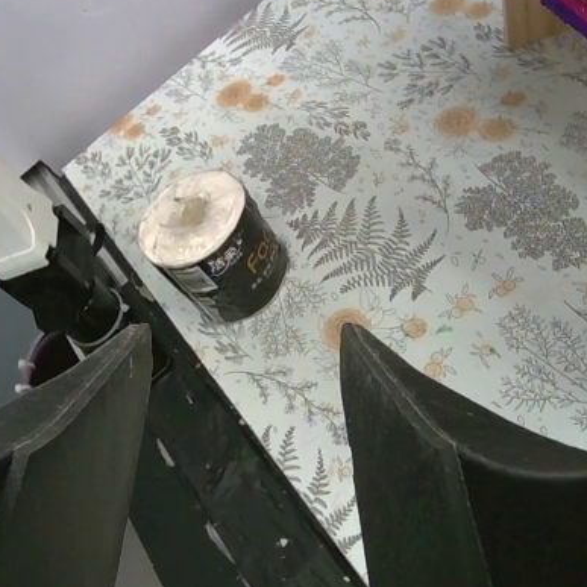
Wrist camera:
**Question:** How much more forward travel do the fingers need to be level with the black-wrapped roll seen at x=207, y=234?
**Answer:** ~24.5 cm

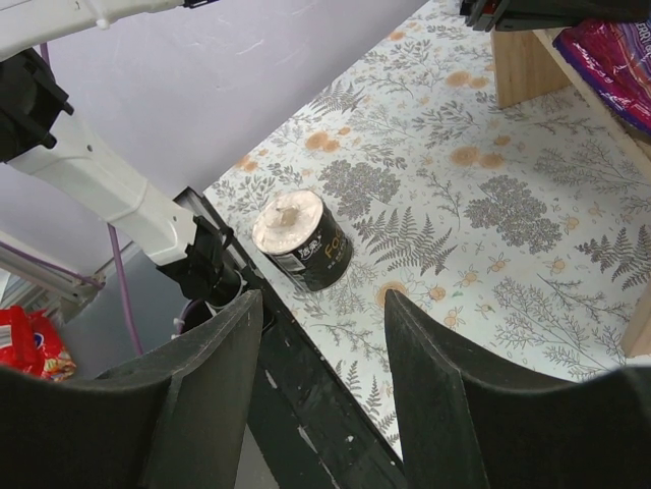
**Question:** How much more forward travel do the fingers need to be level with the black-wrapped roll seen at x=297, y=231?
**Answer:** ~24.6 cm

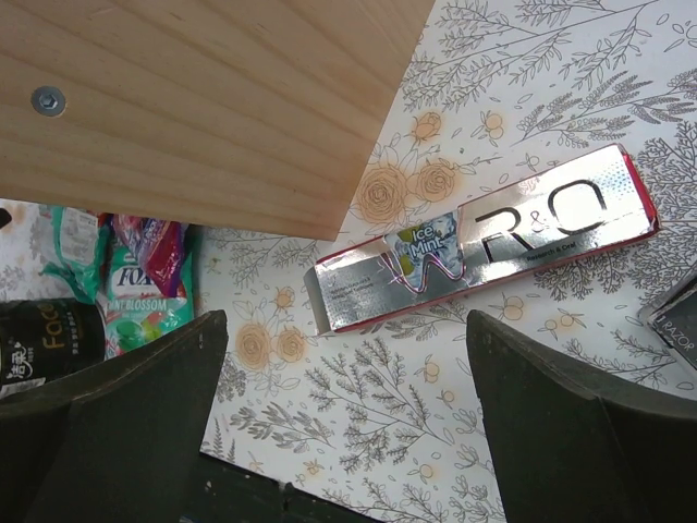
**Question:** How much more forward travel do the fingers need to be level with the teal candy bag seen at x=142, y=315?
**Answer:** ~13.9 cm

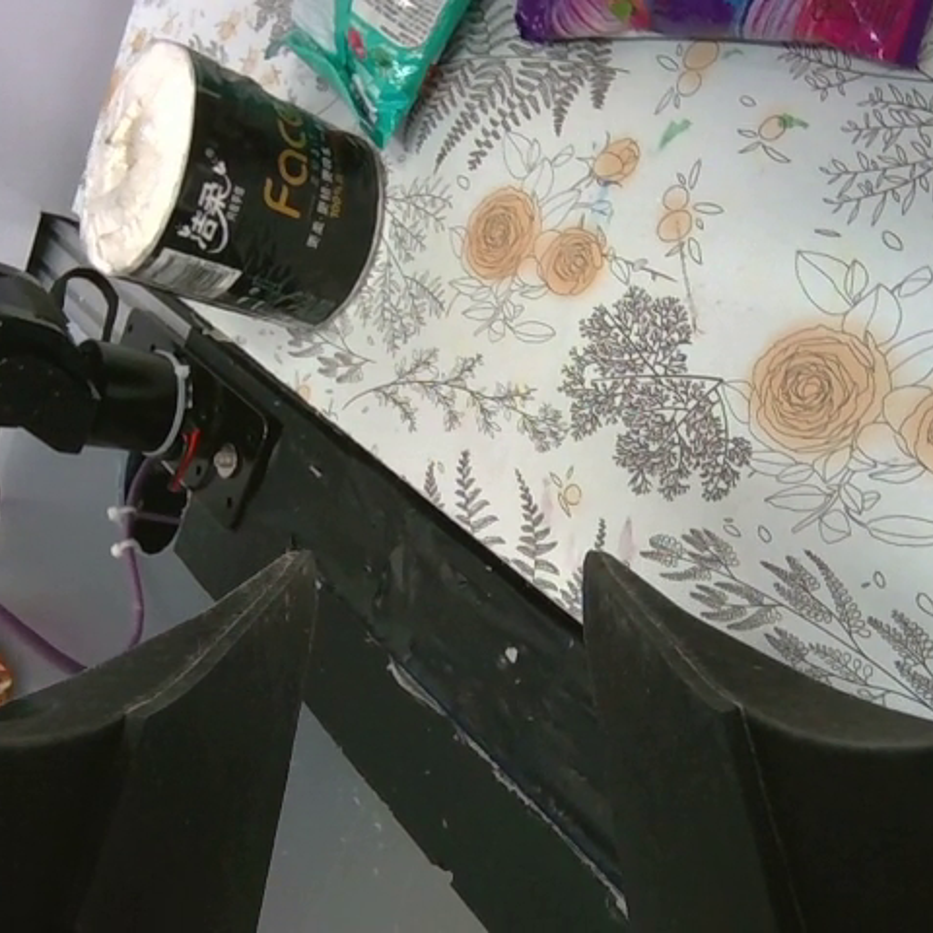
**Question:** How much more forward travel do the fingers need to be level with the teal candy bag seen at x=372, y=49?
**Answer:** ~28.3 cm

